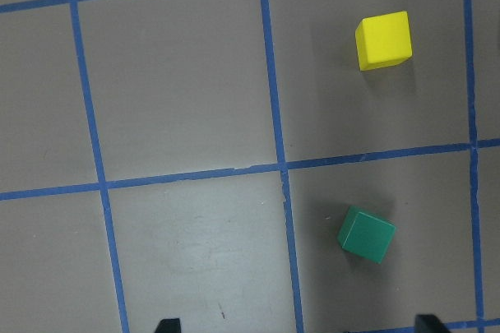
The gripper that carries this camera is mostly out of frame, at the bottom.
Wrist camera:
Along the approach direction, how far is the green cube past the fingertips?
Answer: 28.8 centimeters
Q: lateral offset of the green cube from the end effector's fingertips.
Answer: 10.4 centimeters right
